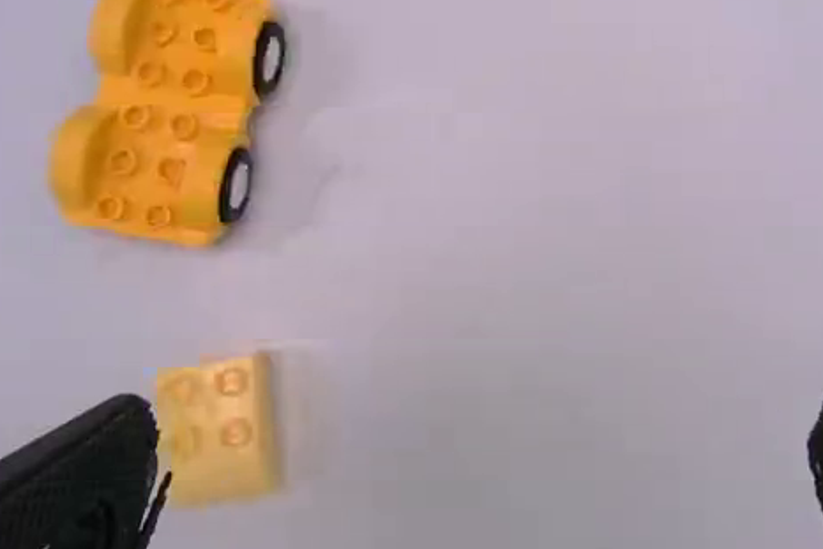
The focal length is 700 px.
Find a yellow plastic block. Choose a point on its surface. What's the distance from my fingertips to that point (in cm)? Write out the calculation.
Where the fingertips would meet: pixel (489, 431), depth: about 9.5 cm
Yellow plastic block: pixel (212, 406), depth: about 22.2 cm
Forward = object depth - fingertip depth = 22.2 - 9.5 = 12.7 cm
Right of the fingertips: about -8.8 cm
Down from the fingertips: about 3.9 cm
Total distance = sqrt(forward^2 + right^2 + down^2) = sqrt(12.7^2 + (-8.8)^2 + 3.9^2) = 15.9 cm
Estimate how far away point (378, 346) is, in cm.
24.8
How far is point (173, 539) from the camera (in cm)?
23.1
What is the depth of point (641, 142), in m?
0.270
